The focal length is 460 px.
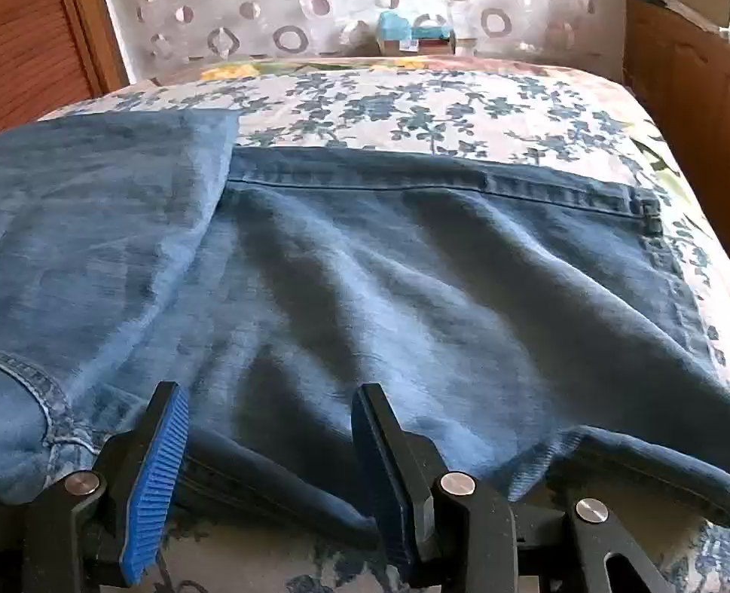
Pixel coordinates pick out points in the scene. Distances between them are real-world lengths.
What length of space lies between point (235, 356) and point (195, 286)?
5.7cm

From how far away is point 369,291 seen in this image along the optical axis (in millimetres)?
231

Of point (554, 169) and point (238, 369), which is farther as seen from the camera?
point (554, 169)

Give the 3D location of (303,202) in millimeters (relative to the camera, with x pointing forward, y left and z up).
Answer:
(287, 38, 59)

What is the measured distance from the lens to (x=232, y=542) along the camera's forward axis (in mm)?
144

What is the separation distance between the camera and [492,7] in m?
1.67

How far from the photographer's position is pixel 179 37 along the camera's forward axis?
185.9 cm

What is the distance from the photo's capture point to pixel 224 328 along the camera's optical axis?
214 mm

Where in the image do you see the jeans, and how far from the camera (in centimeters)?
(424, 294), 23.0 centimeters

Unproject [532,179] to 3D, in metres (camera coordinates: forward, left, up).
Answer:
(0.285, -0.111, 0.073)

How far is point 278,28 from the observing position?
183.1cm

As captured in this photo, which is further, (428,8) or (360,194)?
(428,8)

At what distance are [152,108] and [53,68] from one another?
0.86 meters

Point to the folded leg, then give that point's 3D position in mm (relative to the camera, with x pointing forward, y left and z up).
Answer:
[85, 219], at (244, 167, 47)

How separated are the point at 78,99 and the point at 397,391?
136.1 cm

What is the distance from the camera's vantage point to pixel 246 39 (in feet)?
6.13

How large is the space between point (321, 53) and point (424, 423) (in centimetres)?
208.8

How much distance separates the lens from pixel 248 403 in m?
0.18

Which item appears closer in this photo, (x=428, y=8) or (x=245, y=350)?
(x=245, y=350)
